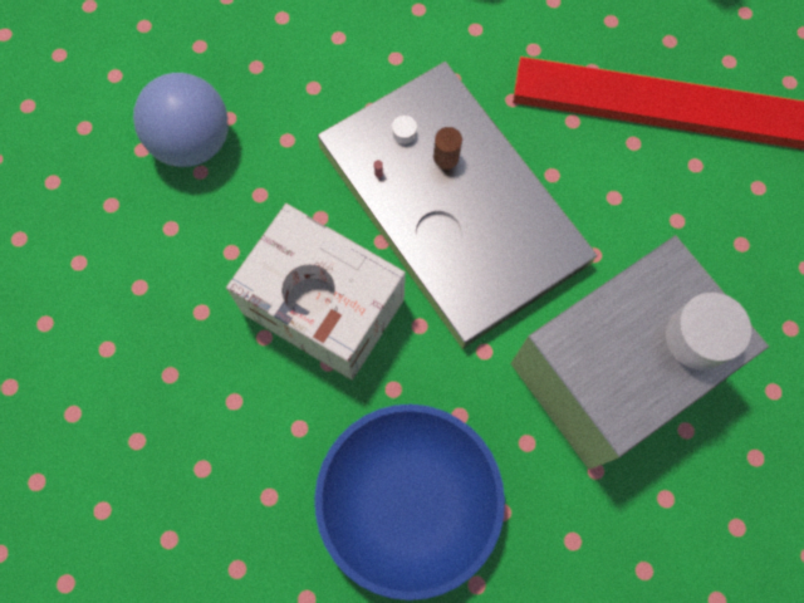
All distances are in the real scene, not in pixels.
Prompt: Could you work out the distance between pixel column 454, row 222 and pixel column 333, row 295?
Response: approx. 0.07 m

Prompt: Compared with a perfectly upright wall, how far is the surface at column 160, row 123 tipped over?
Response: approx. 54 deg

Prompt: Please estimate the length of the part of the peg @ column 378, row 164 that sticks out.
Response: approx. 0.01 m

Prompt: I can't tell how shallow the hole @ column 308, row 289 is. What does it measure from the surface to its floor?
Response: approx. 0.02 m

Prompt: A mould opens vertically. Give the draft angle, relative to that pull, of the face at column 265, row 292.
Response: approx. 90 deg

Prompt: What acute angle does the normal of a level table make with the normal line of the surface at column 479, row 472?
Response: approx. 55 deg

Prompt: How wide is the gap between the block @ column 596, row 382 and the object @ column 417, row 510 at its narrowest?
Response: approx. 0.03 m

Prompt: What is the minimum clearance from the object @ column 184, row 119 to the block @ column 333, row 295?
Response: approx. 0.05 m

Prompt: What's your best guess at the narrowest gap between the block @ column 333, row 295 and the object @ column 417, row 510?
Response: approx. 0.02 m

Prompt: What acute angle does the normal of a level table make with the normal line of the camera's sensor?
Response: approx. 17 deg

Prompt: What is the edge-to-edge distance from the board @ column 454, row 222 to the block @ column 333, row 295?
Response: approx. 0.01 m

